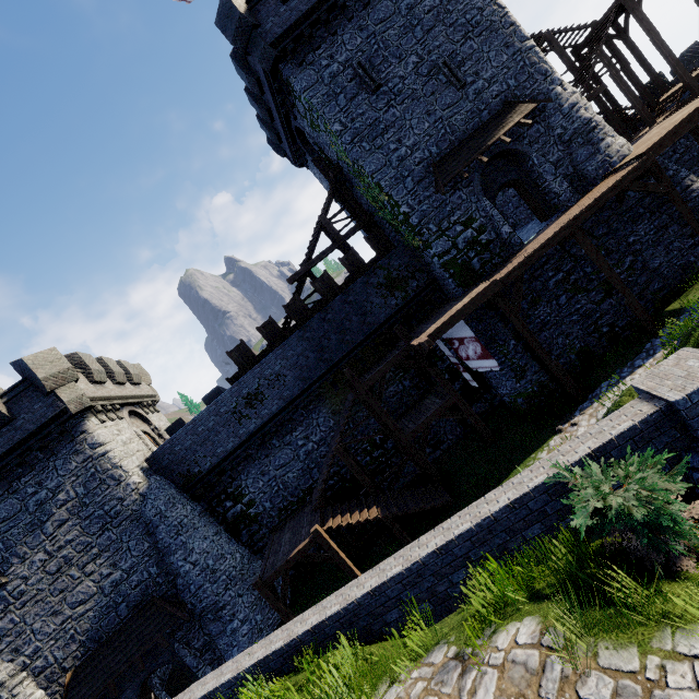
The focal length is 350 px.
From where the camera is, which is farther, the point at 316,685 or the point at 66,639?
the point at 66,639

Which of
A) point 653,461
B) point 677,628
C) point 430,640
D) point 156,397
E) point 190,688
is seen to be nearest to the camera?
point 677,628

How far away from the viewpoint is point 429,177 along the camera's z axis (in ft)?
54.3

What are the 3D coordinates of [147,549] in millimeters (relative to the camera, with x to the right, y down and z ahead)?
(-9324, 9274, 16172)

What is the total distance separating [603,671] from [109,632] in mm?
20375

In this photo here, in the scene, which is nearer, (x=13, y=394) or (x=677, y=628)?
(x=677, y=628)

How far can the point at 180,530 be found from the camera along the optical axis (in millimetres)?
16250

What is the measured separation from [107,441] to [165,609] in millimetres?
7970

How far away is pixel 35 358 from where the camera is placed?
15469mm

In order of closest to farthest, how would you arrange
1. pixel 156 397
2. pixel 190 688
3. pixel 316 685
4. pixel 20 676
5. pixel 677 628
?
1. pixel 677 628
2. pixel 316 685
3. pixel 190 688
4. pixel 20 676
5. pixel 156 397

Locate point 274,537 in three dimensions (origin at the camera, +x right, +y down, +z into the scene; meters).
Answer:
(-3.58, 9.01, 16.72)

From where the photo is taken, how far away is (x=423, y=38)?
53.2ft

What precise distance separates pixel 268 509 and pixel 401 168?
61.2ft

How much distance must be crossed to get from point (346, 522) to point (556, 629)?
1132cm

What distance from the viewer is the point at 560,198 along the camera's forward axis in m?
16.7

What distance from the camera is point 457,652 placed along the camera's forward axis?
14.4 feet

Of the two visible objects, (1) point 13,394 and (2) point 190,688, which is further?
(1) point 13,394

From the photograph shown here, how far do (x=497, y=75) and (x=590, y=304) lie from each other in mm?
11447

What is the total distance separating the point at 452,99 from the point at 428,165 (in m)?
3.17

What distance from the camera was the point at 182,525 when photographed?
53.8 ft

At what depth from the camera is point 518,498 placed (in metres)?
5.72

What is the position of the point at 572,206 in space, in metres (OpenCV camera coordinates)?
(10.20, -6.51, 15.96)

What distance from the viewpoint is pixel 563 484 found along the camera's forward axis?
559cm
